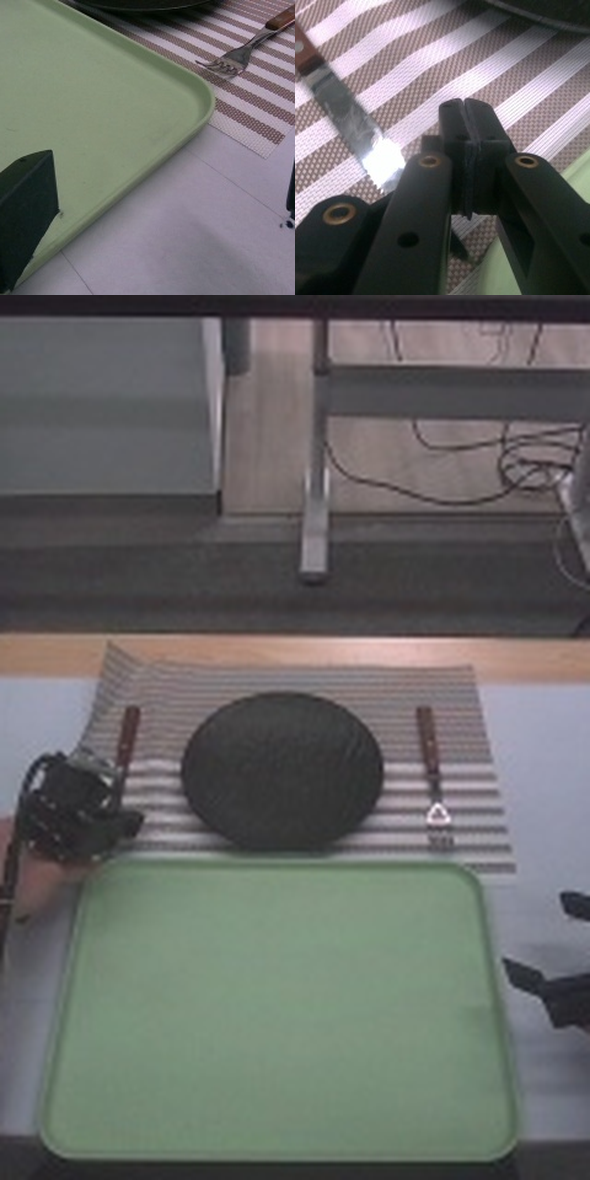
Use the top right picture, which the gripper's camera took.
Depth ordering question: the point at (305, 177) in front of the point at (310, 239) relative to the camera?
no
What's the distance from my viewpoint to the point at (534, 223)?
around 6.2 centimeters
Is the point at (396, 65) at a shallower depth than the point at (509, 271)?
no
